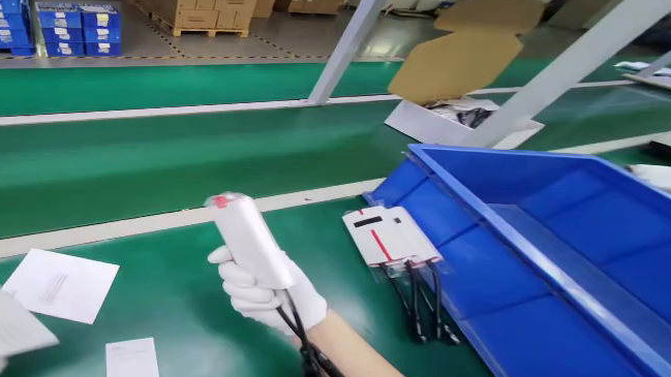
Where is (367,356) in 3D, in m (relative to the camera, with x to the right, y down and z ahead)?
(0.021, 0.217, 0.394)

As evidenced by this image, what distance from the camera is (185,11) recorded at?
2933 mm

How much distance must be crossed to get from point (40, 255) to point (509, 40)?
4.151ft

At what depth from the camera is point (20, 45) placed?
71.14 inches

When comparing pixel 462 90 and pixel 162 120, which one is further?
pixel 462 90

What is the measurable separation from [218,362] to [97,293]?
0.176 meters

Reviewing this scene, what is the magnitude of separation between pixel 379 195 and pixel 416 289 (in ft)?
0.694

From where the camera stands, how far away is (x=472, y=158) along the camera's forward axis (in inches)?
27.71

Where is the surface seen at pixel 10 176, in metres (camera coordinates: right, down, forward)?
(-0.543, -0.015, 0.404)

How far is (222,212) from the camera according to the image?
1.126 ft

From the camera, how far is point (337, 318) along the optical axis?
0.394 m

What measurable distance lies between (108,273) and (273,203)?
1.125ft

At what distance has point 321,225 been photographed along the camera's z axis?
0.641 meters

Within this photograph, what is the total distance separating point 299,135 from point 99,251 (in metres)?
0.689

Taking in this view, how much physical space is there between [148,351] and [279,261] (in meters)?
0.216

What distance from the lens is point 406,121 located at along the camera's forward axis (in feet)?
3.402

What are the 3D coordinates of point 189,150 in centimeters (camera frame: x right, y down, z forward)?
(-30.2, -10.8, 68.0)

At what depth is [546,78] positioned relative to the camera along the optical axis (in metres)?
0.711

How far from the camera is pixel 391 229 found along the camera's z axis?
625 mm
